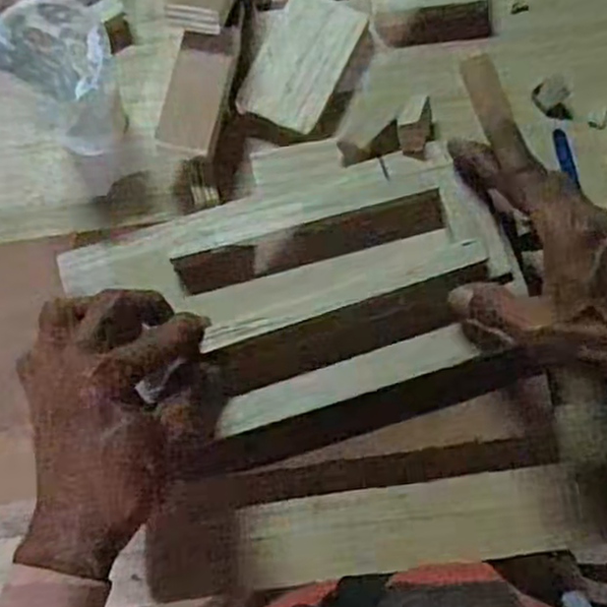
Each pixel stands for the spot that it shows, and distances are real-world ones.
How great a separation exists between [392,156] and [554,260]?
0.444 ft

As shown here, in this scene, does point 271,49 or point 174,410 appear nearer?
point 174,410

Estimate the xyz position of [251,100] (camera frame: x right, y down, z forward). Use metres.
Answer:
(-0.034, -0.135, 0.494)

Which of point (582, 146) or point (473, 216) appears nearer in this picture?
point (473, 216)

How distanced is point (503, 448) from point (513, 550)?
0.199 feet

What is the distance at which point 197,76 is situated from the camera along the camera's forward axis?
1.557 feet

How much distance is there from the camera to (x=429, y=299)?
41.8 cm

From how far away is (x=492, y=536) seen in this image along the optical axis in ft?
1.470

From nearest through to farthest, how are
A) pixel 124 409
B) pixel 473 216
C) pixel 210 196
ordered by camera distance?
pixel 124 409, pixel 473 216, pixel 210 196

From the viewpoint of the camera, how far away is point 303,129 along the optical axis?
0.489m

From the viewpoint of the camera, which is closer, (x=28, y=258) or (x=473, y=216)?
(x=473, y=216)

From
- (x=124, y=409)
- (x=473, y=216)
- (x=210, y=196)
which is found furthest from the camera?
(x=210, y=196)

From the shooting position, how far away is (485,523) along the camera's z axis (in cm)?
45.0

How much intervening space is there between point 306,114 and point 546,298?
0.675 ft

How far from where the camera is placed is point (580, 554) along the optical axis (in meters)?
0.459

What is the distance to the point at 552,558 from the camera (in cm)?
46.7

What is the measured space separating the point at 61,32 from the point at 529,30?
31.0cm

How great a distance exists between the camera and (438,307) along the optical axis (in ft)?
1.380

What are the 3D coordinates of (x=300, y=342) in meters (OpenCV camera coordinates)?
(-0.002, 0.022, 0.421)

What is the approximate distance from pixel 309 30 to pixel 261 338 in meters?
0.223

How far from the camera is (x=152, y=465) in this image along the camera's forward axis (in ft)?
1.185

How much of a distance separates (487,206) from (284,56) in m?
0.172

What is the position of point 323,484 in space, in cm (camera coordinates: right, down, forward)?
(1.2, 11.0, 45.6)
